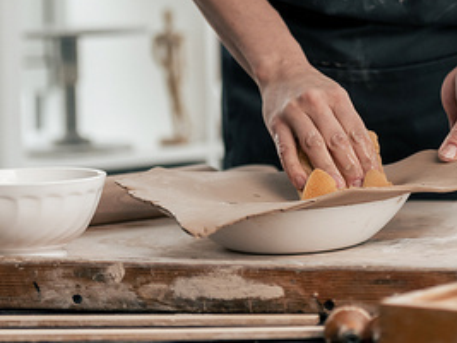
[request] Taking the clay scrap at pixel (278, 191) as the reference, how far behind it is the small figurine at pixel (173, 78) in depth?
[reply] 5.0 ft.
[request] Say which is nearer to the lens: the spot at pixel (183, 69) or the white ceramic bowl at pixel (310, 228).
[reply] The white ceramic bowl at pixel (310, 228).
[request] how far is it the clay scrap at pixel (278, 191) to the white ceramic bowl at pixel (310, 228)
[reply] 0.6 ft.
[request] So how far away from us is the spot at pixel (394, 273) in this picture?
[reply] 4.9 ft.
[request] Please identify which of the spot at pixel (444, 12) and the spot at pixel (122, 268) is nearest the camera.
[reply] The spot at pixel (122, 268).
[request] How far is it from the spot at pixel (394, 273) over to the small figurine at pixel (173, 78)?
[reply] 6.0 ft.
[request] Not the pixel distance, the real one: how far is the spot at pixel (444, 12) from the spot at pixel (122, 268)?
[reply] 2.0 ft.
